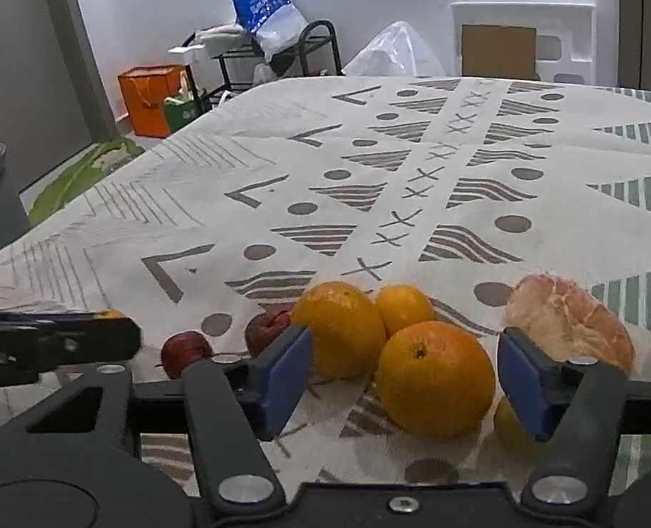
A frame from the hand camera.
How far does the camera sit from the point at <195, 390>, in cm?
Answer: Approximately 8.7 centimeters.
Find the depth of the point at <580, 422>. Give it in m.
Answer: The camera is 0.071 meters from the point at <580, 422>.
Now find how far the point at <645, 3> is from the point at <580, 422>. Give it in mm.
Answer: About 1612 millimeters.
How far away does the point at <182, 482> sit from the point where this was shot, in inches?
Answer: Depth: 7.5 inches.
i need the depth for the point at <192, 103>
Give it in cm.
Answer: It's about 215.1 centimeters away.
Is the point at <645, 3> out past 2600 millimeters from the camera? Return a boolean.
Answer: false
